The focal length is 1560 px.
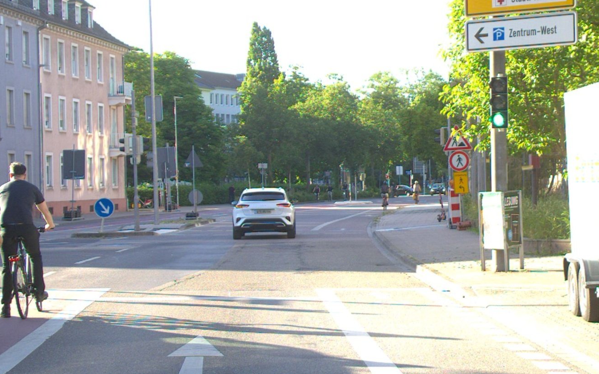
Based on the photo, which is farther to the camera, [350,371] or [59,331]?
[59,331]

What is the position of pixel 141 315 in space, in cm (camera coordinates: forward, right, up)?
(1918, -193, -157)

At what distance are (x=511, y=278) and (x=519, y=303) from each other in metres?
3.78

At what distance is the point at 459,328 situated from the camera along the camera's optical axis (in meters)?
17.3

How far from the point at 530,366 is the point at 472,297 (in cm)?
816

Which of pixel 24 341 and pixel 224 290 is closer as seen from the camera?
pixel 24 341

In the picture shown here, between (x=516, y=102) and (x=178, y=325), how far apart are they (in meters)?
14.1

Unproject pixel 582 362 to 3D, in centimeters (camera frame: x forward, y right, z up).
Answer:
(1421, 259, -160)

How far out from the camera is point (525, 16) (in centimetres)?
2418

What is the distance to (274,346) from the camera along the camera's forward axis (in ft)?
50.3

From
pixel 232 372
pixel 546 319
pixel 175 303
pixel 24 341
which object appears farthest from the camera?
pixel 175 303

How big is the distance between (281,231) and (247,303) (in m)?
23.7

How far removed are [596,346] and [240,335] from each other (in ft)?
12.5

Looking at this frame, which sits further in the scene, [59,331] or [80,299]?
[80,299]

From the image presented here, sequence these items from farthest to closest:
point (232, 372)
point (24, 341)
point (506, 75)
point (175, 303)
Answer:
point (506, 75) → point (175, 303) → point (24, 341) → point (232, 372)

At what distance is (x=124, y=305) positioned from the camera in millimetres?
20801

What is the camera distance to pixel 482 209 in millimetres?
44776

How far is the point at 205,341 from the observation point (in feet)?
52.2

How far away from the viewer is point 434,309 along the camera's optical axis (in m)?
19.9

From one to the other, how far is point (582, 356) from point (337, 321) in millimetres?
4410

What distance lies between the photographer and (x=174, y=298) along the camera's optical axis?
71.2 ft

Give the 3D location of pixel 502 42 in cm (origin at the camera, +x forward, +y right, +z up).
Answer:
(2441, 318, 225)

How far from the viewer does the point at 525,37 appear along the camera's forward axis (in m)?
24.2
